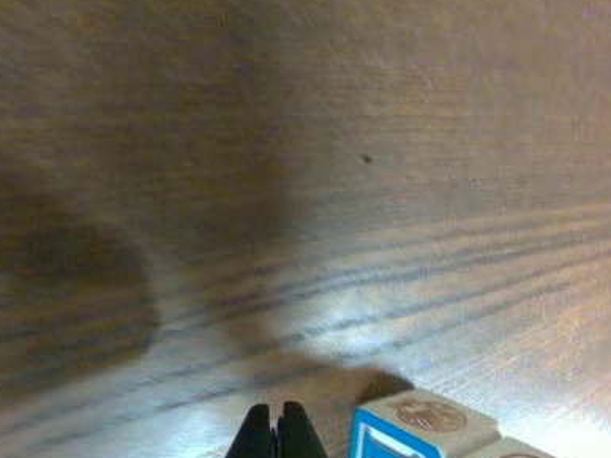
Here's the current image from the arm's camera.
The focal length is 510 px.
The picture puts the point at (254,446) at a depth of 0.075 m.
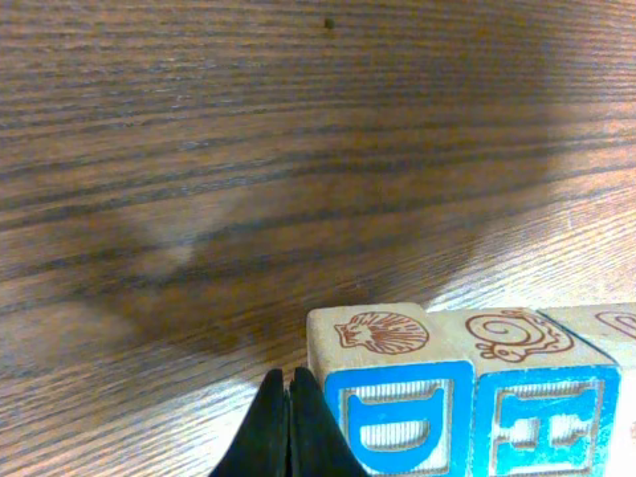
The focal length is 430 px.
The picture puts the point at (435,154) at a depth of 0.127 m.
